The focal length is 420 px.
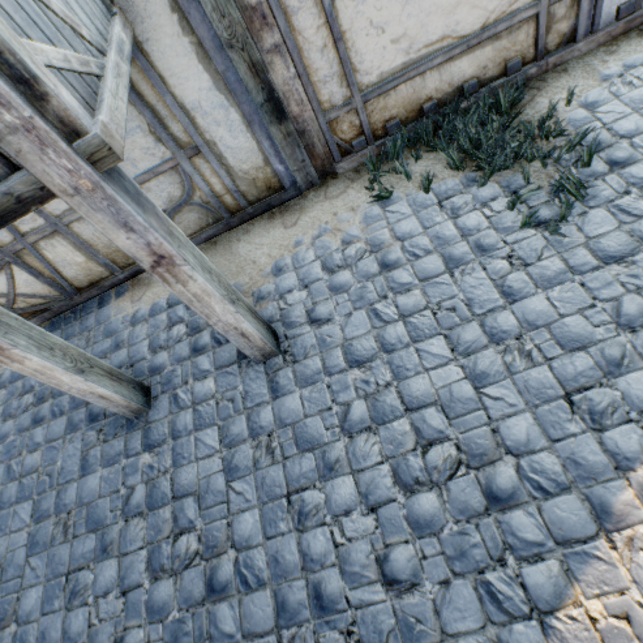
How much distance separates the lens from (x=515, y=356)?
2976 millimetres

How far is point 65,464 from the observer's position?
395 cm

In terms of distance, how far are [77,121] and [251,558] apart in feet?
9.35

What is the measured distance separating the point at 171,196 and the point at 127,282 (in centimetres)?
137

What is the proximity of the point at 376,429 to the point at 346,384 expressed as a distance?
44cm

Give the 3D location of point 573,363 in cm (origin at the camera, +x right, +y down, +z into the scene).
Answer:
(166, 27, 283)

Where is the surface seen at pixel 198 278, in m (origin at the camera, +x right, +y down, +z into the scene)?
(-0.81, -0.29, 2.70)

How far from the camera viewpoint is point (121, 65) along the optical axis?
96.4 inches

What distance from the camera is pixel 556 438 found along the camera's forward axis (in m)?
2.66

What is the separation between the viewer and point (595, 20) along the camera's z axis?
154 inches

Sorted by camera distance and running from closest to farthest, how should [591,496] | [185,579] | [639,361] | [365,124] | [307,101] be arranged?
1. [591,496]
2. [639,361]
3. [185,579]
4. [307,101]
5. [365,124]

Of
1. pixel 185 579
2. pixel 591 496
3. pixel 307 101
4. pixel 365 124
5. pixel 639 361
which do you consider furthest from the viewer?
pixel 365 124

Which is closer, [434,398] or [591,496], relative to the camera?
[591,496]

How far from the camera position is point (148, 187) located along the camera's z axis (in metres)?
4.12

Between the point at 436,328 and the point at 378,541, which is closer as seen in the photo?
the point at 378,541

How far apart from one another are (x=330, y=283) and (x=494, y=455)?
1.95 metres

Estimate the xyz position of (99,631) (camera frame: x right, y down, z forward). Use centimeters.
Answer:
(-162, 226, 307)

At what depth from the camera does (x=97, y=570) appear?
3312 mm

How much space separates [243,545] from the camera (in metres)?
3.01

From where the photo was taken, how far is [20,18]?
1.71m

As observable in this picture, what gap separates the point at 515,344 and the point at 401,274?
1095mm

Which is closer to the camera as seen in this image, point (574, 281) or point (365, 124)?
point (574, 281)

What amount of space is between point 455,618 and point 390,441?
40.7 inches
